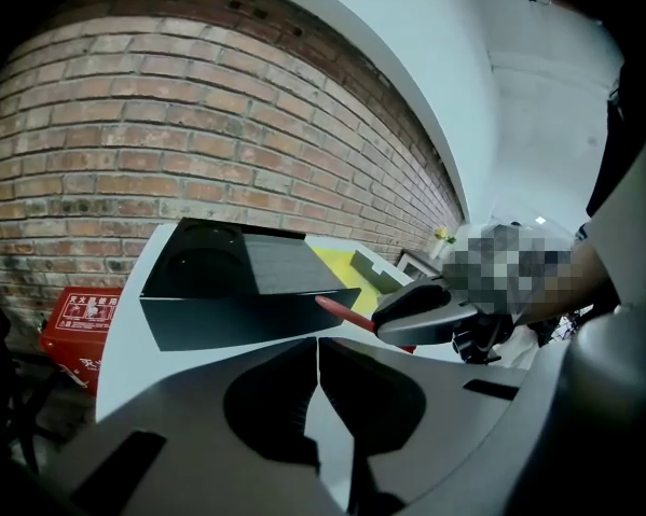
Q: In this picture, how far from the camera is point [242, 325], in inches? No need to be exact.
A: 6 inches
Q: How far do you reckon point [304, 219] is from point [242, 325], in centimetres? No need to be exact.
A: 47 centimetres
